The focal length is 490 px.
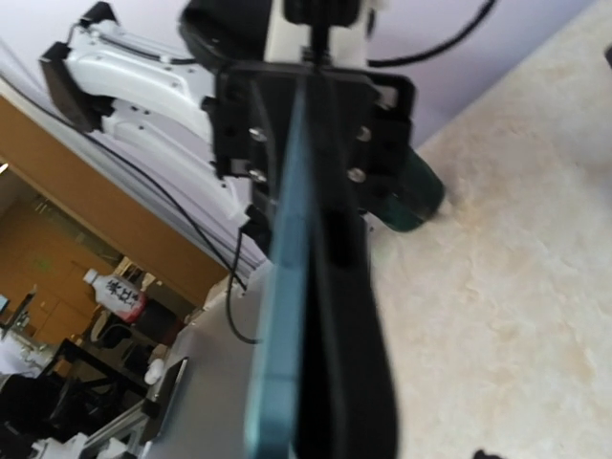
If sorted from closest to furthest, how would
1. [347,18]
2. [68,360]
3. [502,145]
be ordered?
1. [347,18]
2. [502,145]
3. [68,360]

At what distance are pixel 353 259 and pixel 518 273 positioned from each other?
12.95 inches

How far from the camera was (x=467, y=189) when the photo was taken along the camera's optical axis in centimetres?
52.1

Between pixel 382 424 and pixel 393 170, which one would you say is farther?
pixel 393 170

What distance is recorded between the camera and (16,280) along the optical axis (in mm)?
6359

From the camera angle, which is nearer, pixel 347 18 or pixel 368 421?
pixel 368 421

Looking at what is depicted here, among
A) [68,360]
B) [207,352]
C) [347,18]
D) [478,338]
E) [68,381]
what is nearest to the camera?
[347,18]

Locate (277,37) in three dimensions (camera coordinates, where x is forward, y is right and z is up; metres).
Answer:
(0.230, -0.012, 0.094)

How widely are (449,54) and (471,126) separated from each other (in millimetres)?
118

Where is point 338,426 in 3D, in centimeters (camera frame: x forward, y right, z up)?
(8.0, 0.6, -3.4)

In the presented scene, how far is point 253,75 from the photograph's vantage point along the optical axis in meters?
0.221

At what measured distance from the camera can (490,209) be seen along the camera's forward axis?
1.527ft

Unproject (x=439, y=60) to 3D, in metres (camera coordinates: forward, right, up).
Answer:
(0.644, 0.192, 0.235)

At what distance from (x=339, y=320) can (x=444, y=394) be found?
1.027ft

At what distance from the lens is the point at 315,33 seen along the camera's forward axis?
0.219m

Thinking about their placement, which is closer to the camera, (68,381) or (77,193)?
(77,193)

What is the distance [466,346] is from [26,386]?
324.5 centimetres

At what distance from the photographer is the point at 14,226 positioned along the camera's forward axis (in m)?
6.630

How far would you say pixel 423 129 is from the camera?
2.297 ft

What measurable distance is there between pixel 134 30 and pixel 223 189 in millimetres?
330

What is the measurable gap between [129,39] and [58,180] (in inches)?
53.47

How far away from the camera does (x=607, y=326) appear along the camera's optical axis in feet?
0.932

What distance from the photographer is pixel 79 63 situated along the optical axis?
41.3 centimetres
